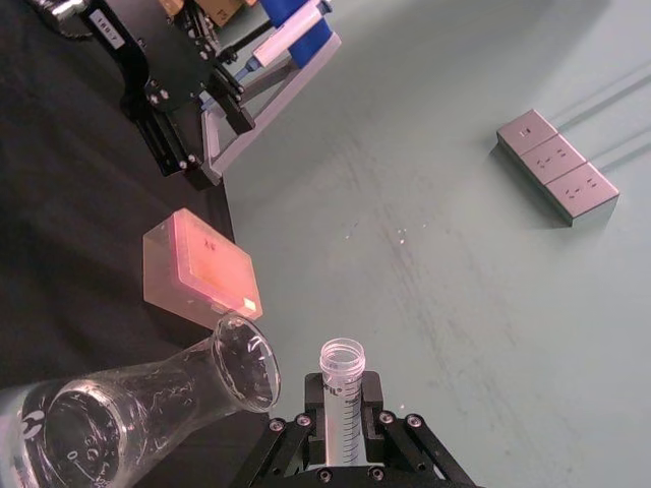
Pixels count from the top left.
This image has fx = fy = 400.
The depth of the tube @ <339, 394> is 15.0 centimeters.
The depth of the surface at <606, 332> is 63.6 centimeters.
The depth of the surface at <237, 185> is 117.5 centimeters.
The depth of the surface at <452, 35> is 104.8 centimeters.
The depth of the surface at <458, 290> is 76.9 centimeters.
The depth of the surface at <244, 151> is 122.2 centimeters.
